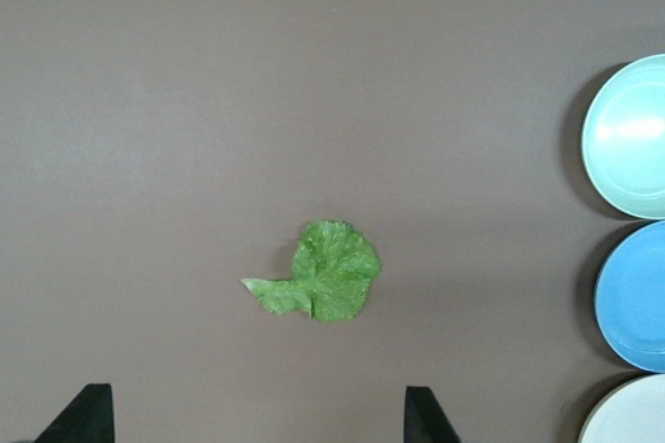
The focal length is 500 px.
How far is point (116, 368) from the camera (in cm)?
63.4
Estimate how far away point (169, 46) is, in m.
0.595
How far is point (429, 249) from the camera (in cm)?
62.7
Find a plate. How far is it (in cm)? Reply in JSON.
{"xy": [638, 125], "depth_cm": 60.5}
